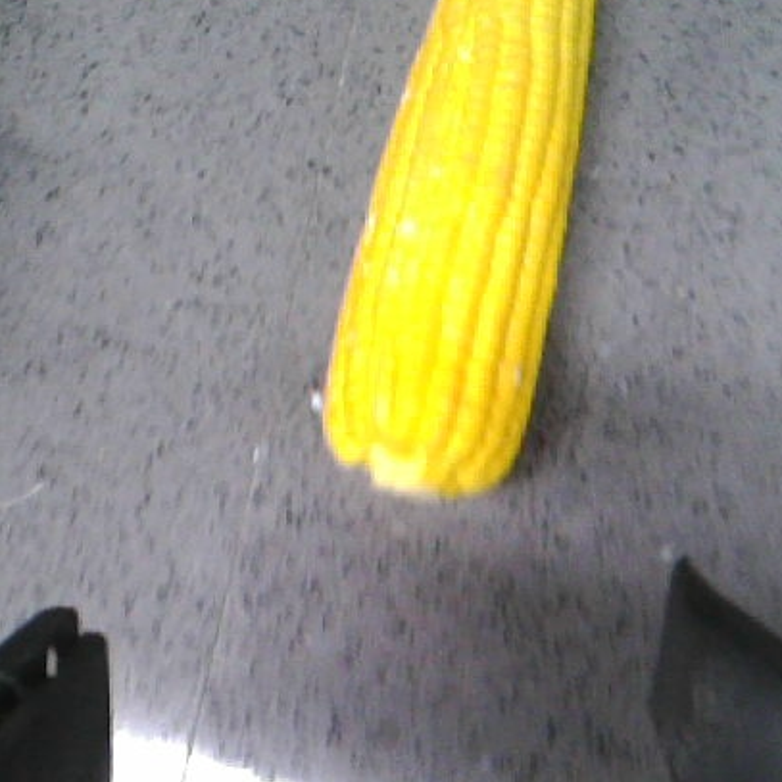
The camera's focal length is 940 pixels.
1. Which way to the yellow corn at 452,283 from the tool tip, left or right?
Right.
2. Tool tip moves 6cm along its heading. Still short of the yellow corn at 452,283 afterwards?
Yes.
